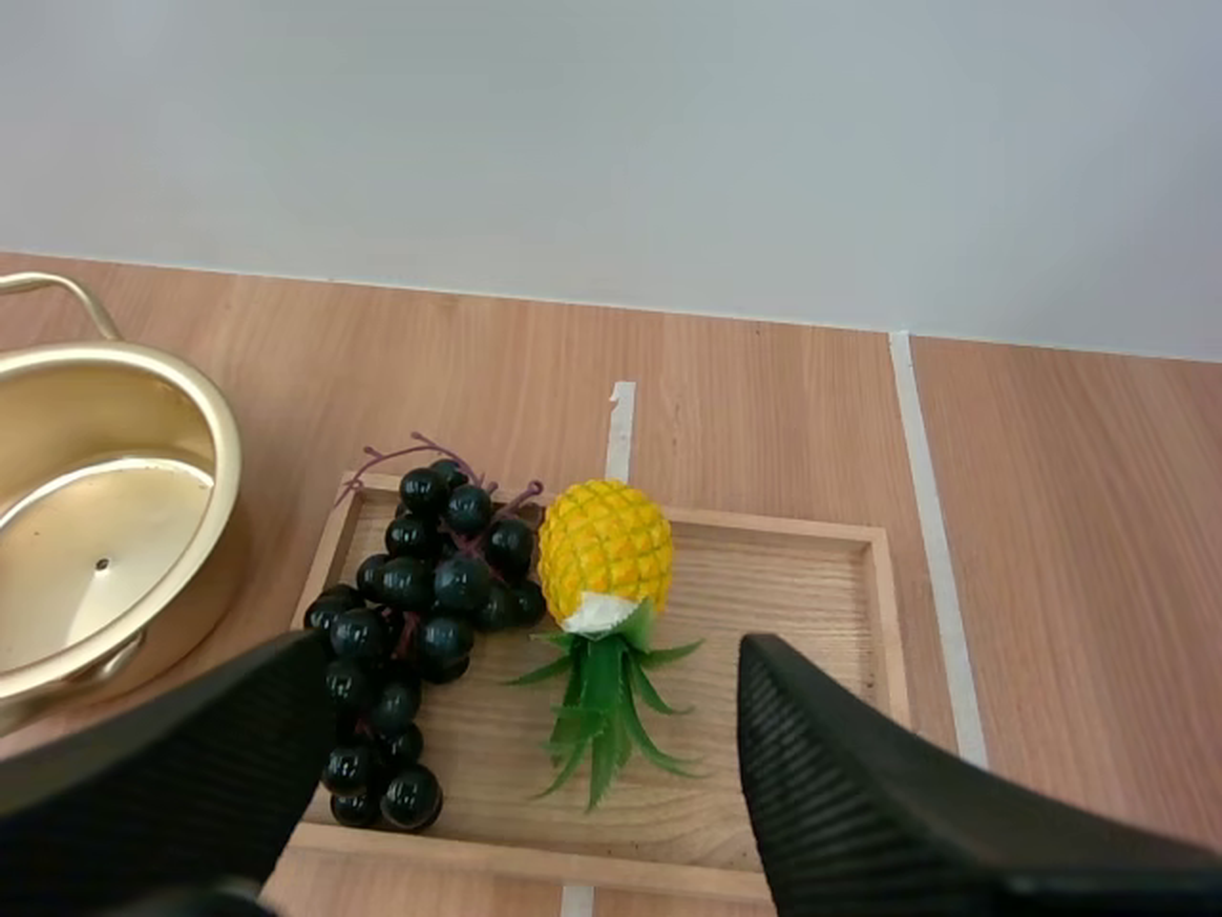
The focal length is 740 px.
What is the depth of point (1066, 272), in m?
0.407
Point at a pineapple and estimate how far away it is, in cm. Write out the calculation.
Pixel: (606, 566)
Endpoints: (598, 801), (617, 481)
Size in the image = √((617 - 598)² + (801 - 481)²) = 321 px
True size ≈ 12.8 cm
Distance = focal length × true size / size in the image = 740 × 12.8 / 321 = 29.5 cm
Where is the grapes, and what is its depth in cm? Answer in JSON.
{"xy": [405, 602], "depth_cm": 28.8}
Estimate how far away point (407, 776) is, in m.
0.269
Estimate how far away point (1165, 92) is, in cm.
32.1
